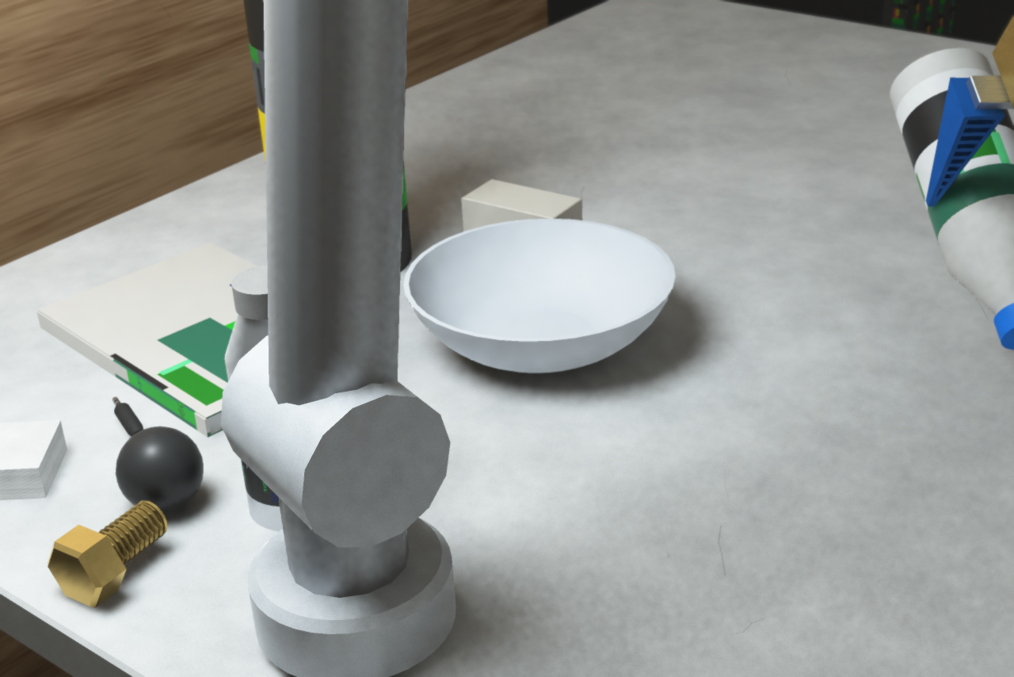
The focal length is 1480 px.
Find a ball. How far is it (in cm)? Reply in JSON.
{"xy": [159, 468], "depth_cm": 71.3}
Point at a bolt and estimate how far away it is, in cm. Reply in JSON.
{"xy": [104, 553], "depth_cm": 66.8}
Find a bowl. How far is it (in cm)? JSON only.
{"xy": [539, 292], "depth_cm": 91.1}
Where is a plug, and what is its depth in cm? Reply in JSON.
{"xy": [127, 417], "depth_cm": 80.3}
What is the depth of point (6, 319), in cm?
93.1
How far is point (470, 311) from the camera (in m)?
0.891
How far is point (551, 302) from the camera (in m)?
0.906
